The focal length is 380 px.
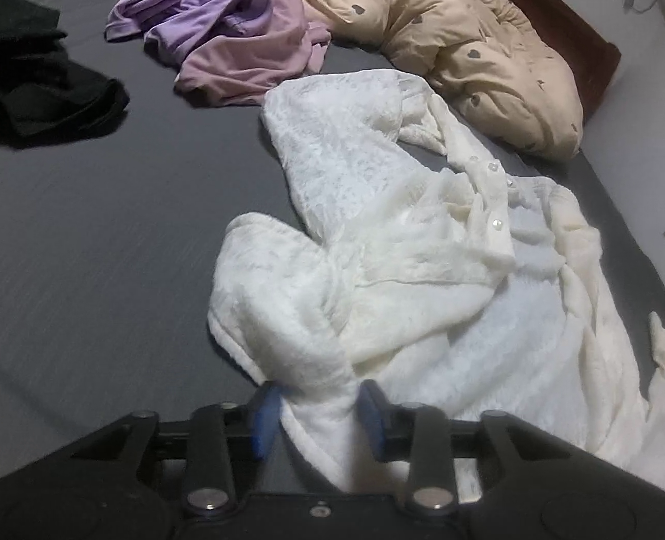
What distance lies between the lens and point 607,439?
230 millimetres

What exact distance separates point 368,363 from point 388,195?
13.3cm

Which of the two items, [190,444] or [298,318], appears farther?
[298,318]

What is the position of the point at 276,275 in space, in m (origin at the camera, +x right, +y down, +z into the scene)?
(-0.026, 0.003, 0.174)

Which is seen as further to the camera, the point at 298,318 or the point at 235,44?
the point at 235,44

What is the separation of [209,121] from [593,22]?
2169 millimetres

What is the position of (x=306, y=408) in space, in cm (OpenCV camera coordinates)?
(-1.1, 5.8, 15.2)

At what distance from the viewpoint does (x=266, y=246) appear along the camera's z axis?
18.5 cm

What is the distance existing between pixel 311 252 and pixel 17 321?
0.151 metres

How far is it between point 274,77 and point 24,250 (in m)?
0.277

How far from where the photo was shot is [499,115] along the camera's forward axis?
62.2 cm

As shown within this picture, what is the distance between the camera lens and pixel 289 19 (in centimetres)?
34.8

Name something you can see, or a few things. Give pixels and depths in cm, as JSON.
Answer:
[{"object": "beige heart-print quilt", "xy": [458, 34], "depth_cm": 60.1}, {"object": "purple garment", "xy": [231, 39], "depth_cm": 29.6}, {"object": "dark grey bed", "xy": [56, 250], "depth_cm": 15.9}, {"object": "white fluffy button-front garment", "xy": [417, 261], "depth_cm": 22.6}]

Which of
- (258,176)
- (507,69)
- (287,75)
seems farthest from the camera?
(507,69)

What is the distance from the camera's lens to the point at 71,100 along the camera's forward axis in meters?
0.198

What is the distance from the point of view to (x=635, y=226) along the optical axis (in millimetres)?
1039

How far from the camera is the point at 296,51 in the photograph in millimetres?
381

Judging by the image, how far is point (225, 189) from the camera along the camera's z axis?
9.44 inches
